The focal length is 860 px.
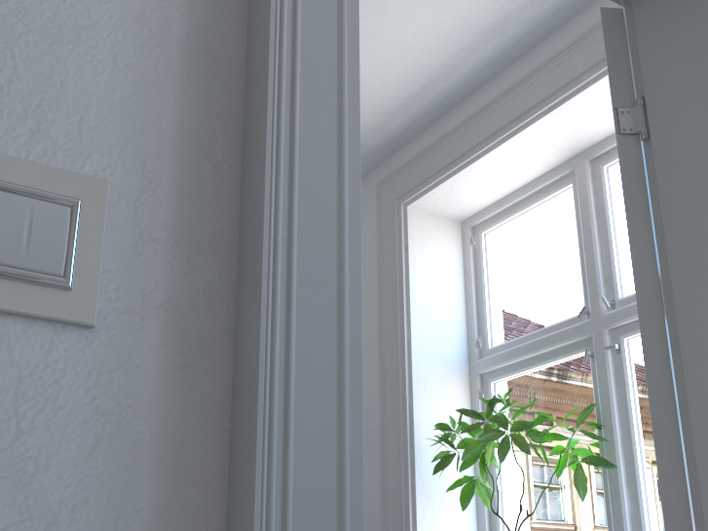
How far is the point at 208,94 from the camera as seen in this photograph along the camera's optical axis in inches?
31.9

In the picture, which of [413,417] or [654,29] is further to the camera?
[413,417]

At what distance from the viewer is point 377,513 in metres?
3.37

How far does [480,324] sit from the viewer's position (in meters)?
3.61

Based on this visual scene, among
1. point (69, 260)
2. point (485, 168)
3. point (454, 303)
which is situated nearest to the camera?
point (69, 260)

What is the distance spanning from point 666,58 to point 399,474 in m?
2.13

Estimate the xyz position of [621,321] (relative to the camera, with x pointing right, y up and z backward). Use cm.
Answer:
(90, -19, -295)

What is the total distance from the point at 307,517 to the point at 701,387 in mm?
862

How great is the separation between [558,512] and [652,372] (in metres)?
1.85

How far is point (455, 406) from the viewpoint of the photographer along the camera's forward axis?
3.46m

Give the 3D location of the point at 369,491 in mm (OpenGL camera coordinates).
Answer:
(63, -912, -3447)

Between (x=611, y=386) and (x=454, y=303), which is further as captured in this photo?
(x=454, y=303)

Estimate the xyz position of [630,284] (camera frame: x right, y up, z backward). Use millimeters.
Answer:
(952, -65, -3015)

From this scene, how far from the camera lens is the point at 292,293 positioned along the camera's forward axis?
73cm

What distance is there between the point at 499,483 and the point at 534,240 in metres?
0.97

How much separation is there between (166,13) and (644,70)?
40.1 inches

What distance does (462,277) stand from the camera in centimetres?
371

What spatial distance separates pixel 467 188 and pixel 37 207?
2.96m

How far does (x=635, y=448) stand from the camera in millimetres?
2821

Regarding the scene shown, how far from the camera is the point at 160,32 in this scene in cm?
80

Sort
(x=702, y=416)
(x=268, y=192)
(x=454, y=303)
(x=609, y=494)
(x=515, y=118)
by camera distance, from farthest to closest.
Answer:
(x=454, y=303) → (x=515, y=118) → (x=609, y=494) → (x=702, y=416) → (x=268, y=192)

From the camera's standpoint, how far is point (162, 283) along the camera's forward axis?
72 centimetres

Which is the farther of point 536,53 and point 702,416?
point 536,53
